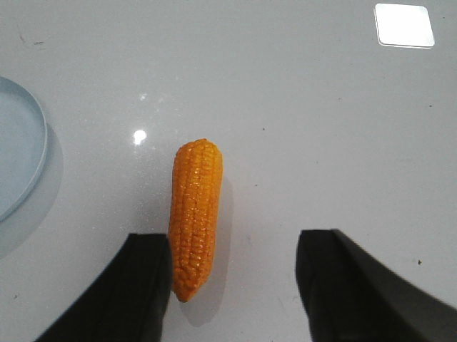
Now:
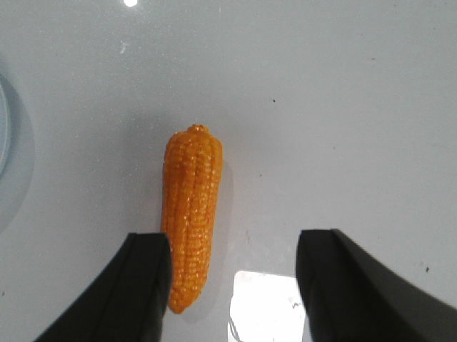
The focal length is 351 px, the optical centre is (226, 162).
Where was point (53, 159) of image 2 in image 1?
[78, 178]
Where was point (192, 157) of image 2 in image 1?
[197, 156]
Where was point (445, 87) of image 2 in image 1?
[400, 116]
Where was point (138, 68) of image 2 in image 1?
[154, 110]
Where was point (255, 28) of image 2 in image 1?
[245, 82]
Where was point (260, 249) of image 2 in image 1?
[260, 250]
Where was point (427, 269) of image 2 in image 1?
[419, 262]
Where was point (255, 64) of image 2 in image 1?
[246, 105]
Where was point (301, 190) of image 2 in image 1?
[293, 197]
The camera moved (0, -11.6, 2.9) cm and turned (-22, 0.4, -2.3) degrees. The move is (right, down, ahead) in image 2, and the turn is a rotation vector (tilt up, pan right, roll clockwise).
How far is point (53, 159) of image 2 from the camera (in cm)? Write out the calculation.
In image 1: (78, 178)
Lens distortion: small
Without the rotation = (78, 178) rotated by (22, -0.4, 2.3) degrees = (68, 32)
Parallax in y = 32 - 159 = -127 px
Pixels from centre = 32 - 162 = -130 px
Depth = (focal length × move down - pixels from centre × move ahead) / parallax = (351 × (-11.6) - (-130) × 2.9) / (-127) = (-4071.6 - (-377)) / (-127) = -3694.6 / (-127) = 29.1 cm
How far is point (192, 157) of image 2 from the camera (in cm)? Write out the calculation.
In image 1: (197, 156)
Lens distortion: small
Without the rotation = (197, 156) rotated by (22, -0.4, 2.3) degrees = (195, 12)
Parallax in y = 12 - 157 = -145 px
Pixels from centre = 12 - 162 = -150 px
Depth = (focal length × move down - pixels from centre × move ahead) / parallax = (351 × (-11.6) - (-150) × 2.9) / (-145) = (-4071.6 - (-435)) / (-145) = -3636.6 / (-145) = 25.1 cm
